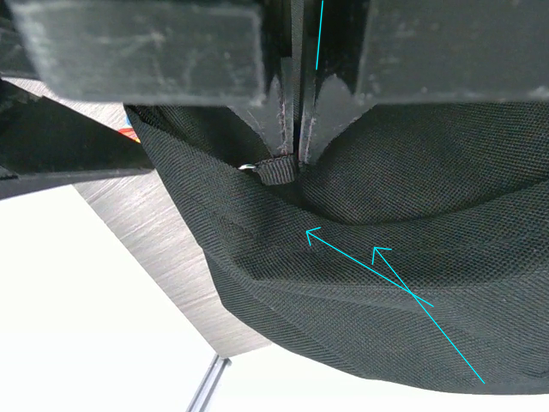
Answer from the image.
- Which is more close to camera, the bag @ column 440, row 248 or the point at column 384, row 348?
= bag @ column 440, row 248
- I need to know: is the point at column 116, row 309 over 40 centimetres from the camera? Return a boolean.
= true
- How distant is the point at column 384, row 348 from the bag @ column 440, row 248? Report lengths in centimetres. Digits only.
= 4.7
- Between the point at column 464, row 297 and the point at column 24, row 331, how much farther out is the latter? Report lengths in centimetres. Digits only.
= 44.3
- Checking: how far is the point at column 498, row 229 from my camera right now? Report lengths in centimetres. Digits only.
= 10.0
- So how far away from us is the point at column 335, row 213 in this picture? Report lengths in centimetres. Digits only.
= 12.9
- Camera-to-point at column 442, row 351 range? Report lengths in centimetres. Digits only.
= 12.3
